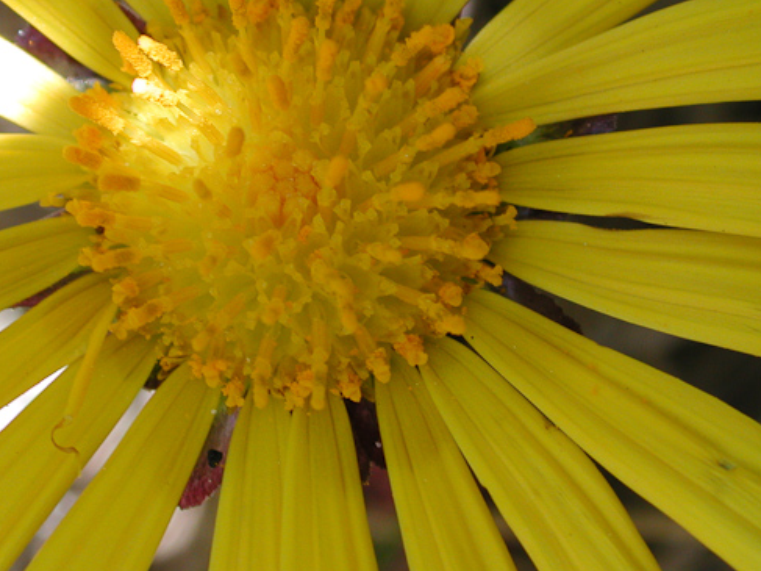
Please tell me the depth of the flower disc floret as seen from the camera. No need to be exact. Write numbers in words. Forty-five millimetres
